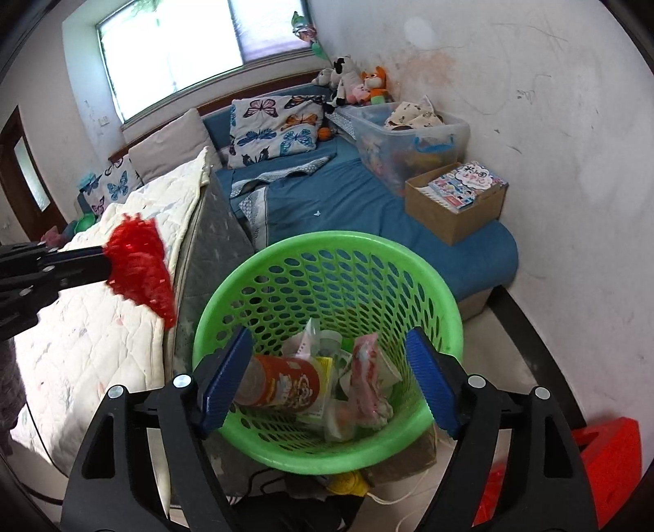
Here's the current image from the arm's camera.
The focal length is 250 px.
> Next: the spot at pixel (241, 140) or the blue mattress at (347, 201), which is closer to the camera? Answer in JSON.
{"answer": "blue mattress at (347, 201)"}
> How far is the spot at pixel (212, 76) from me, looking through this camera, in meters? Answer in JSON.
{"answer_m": 1.662}
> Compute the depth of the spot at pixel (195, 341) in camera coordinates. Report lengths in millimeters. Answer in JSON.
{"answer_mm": 233}
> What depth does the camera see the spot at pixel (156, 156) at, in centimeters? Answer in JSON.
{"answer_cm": 125.8}
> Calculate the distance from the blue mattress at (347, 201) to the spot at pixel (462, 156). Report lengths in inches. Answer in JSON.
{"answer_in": 17.7}
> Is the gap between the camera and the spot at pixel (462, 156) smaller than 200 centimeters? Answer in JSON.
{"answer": true}
